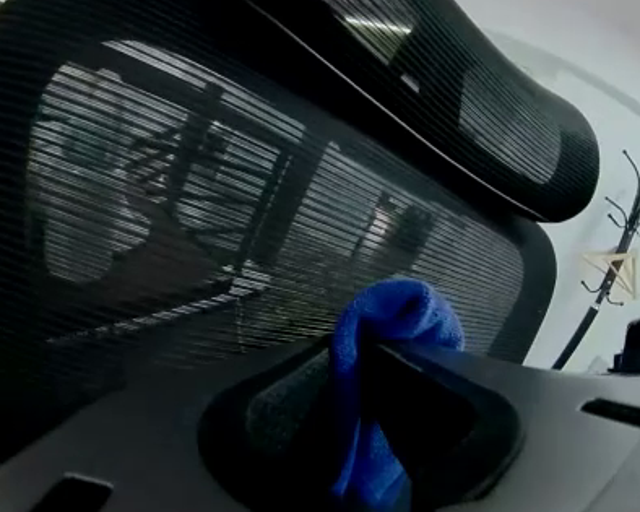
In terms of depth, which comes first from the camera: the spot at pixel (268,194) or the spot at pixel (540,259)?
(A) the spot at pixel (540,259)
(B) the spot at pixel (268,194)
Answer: B
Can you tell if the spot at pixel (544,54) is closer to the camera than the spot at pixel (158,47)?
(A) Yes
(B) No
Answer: B
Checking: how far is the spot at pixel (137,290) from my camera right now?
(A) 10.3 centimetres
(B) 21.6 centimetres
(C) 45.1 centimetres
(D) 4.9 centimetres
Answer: A
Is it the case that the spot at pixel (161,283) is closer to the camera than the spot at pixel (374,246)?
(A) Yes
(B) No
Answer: A
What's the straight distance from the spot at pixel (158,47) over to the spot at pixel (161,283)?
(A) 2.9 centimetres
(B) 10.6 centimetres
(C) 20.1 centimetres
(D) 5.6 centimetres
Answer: B
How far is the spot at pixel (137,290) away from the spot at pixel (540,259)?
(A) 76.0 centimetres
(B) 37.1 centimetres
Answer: B
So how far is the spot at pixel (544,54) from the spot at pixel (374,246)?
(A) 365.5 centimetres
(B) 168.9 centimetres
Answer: B
